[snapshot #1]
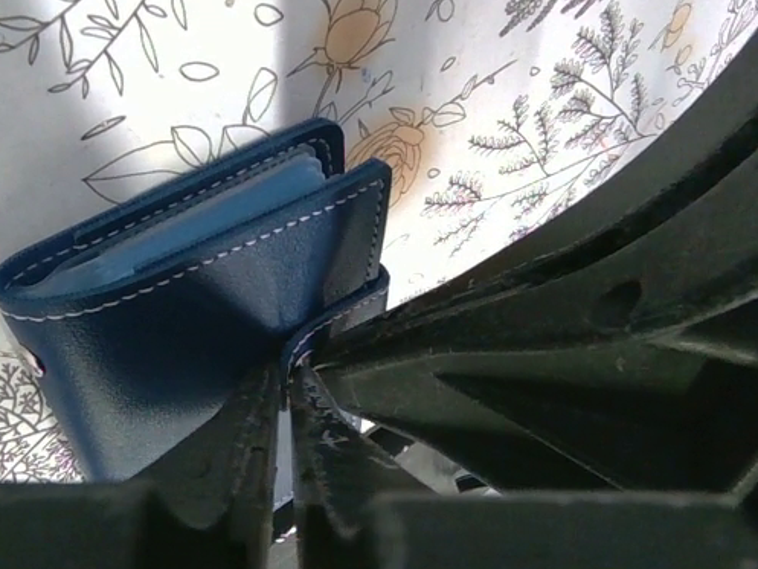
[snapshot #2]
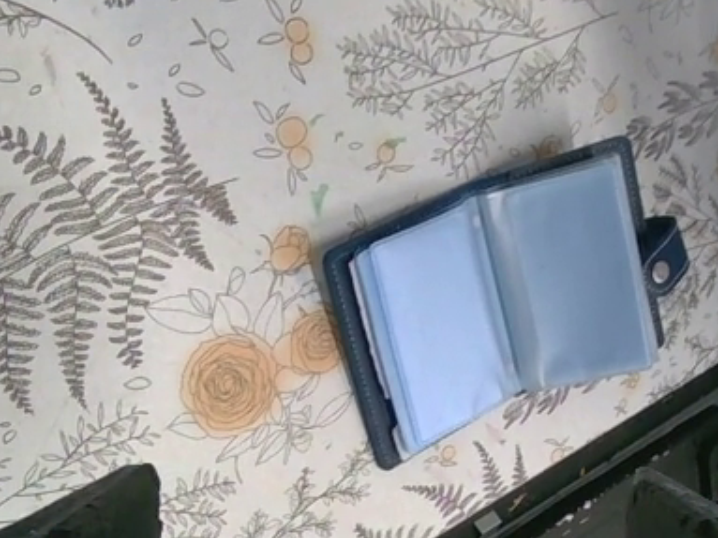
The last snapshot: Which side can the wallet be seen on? right
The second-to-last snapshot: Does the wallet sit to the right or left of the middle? left
